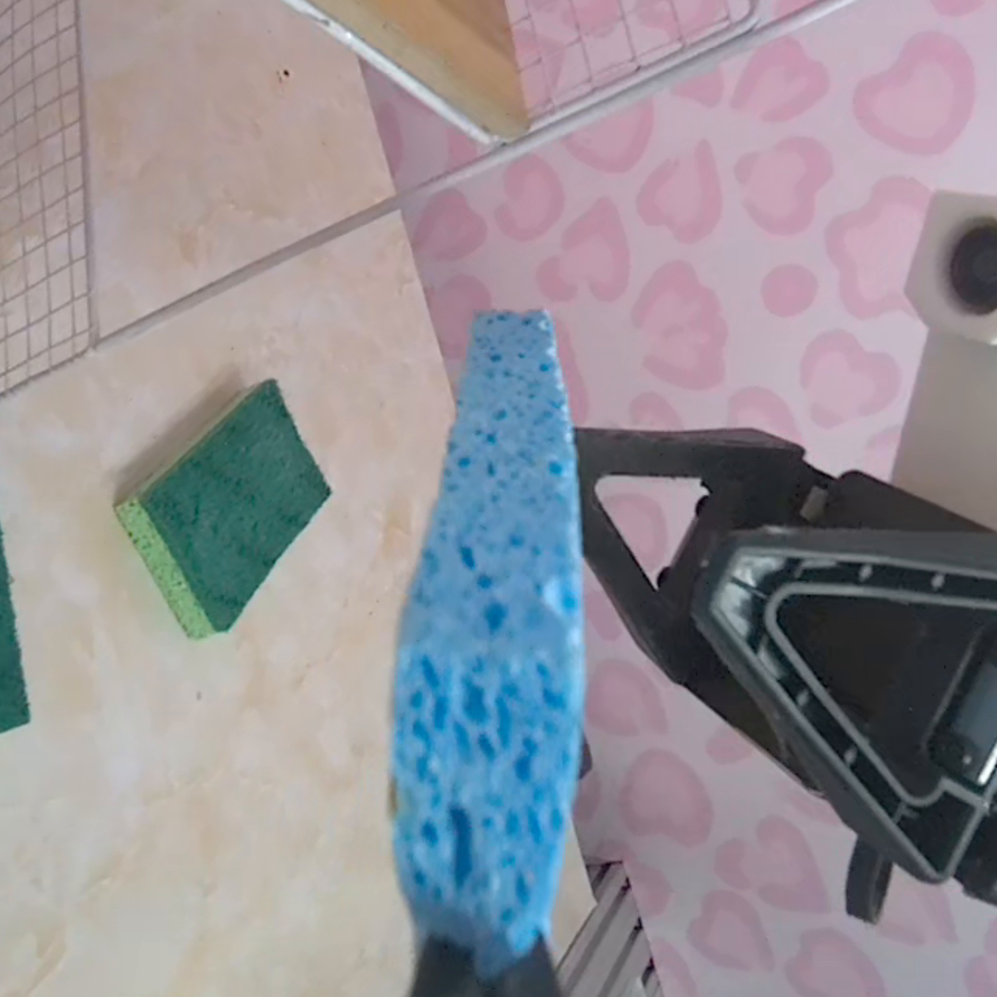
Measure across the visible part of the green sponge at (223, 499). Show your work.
True size ≈ 6.7 cm
Opposite edges: (184, 453), (275, 559)
Size in the image = √((275 − 184)² + (559 − 453)²) = 140 px
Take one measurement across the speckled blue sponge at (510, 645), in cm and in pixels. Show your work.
True size ≈ 1.4 cm
Opposite edges: (400, 641), (581, 648)
Size in the image = √((581 − 400)² + (648 − 641)²) = 181 px
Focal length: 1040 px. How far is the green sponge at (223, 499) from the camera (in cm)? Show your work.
Distance from the camera = focal length × true size ÷ size in the image = 1040 × 6.7 ÷ 140 = 49.8 cm
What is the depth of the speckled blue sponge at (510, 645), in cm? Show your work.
Distance from the camera = focal length × true size ÷ size in the image = 1040 × 1.4 ÷ 181 = 8.0 cm
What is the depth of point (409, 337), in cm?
73.1
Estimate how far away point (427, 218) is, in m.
0.828
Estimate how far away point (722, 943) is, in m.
0.773
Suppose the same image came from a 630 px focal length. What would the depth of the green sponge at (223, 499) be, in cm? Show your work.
Distance from the camera = focal length × true size ÷ size in the image = 630 × 6.7 ÷ 140 = 30.1 cm
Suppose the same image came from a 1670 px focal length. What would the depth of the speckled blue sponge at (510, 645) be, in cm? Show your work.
Distance from the camera = focal length × true size ÷ size in the image = 1670 × 1.4 ÷ 181 = 12.9 cm
